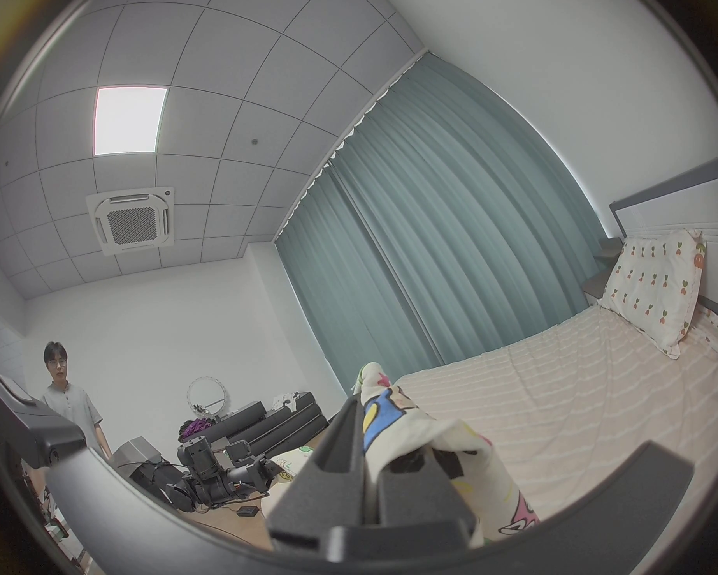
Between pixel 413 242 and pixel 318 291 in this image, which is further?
pixel 318 291

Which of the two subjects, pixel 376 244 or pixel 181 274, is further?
pixel 181 274

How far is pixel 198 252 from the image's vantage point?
2421mm

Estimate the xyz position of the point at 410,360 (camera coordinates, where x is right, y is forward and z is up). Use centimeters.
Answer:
(52.7, 196.5, -75.0)

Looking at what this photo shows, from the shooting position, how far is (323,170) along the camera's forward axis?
7.454 feet

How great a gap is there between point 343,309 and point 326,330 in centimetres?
49.2

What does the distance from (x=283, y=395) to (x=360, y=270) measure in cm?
193.0

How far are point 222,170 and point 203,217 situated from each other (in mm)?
698

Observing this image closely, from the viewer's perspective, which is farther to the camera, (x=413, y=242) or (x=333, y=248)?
(x=333, y=248)

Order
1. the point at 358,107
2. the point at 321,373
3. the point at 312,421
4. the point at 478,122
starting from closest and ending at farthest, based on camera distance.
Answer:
the point at 478,122, the point at 358,107, the point at 312,421, the point at 321,373

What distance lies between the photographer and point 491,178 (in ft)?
4.033

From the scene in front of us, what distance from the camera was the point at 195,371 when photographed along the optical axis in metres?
1.955

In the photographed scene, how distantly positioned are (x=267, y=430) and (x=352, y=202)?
9.018 feet

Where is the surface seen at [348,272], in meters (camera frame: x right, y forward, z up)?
(-0.114, 2.285, 0.169)

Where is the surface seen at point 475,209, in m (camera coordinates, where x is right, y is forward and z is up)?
(0.895, 1.360, 0.607)

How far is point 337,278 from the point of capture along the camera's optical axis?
241.7 centimetres

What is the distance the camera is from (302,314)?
9.728 ft

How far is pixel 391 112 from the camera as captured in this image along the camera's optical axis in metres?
1.587

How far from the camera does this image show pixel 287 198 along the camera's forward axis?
2507 mm

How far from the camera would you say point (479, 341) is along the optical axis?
1.499 meters

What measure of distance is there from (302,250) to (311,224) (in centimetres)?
41.6

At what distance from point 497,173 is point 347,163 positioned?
152.9cm

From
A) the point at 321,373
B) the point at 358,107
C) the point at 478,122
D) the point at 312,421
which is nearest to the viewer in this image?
the point at 478,122
